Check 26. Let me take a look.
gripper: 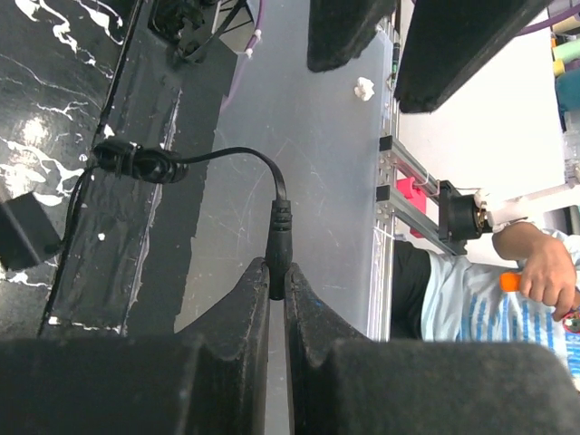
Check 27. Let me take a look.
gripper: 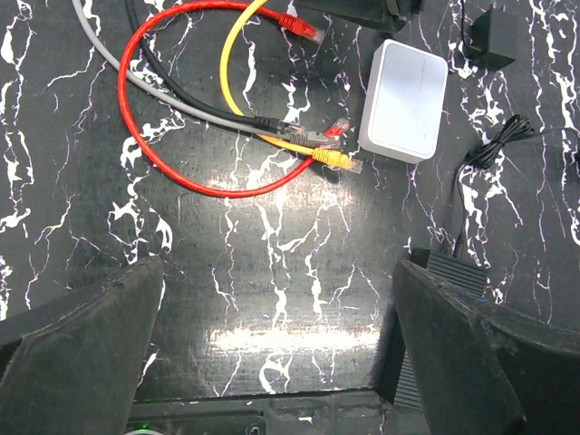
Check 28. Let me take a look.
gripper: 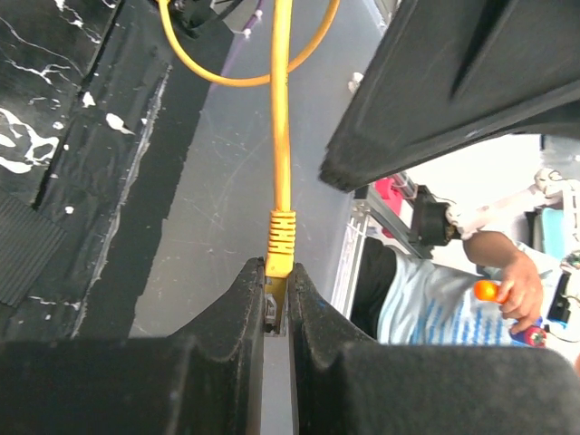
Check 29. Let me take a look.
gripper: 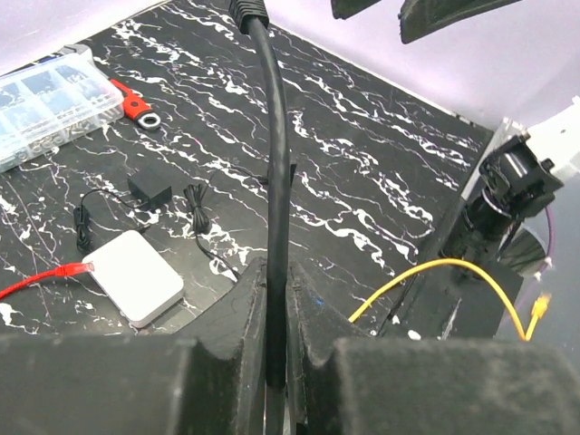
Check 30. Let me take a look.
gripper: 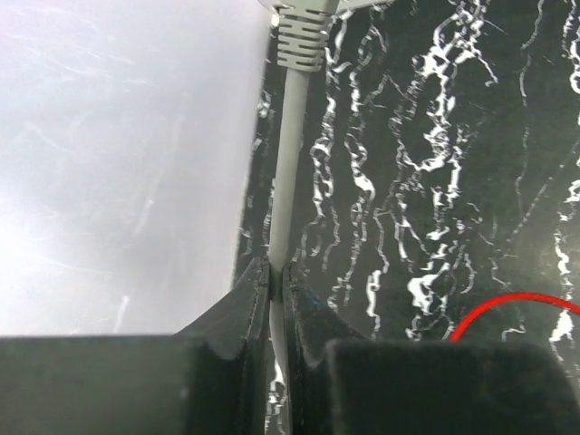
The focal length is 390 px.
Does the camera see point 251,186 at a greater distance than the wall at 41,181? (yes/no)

Yes

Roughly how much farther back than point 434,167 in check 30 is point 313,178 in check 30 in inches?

Point 313,178 in check 30 is farther by 3.1in.

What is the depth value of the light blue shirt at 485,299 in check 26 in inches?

About 37.5in from the camera.

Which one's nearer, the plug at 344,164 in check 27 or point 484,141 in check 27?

The plug at 344,164 in check 27 sits closer.

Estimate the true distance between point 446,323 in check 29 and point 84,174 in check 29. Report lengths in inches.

It's about 20.5in.

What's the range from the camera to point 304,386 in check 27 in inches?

About 13.5in from the camera.

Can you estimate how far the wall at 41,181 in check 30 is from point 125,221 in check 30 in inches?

It comes to 4.0in.

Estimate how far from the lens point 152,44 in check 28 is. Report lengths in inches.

It's about 15.2in away.

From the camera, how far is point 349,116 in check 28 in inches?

Close to 4.1in.

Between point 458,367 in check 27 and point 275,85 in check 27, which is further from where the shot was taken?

The more distant is point 275,85 in check 27.

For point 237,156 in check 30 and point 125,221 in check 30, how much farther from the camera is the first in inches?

Approximately 4.9in.

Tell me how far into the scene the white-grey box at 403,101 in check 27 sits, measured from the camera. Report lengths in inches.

Roughly 14.4in from the viewpoint.

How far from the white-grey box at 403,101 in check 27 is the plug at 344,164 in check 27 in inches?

Roughly 3.5in in a straight line.

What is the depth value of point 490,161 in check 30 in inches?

Looks like 15.7in.

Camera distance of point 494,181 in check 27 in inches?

Around 16.1in.

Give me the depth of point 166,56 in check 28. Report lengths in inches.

Approximately 15.8in.

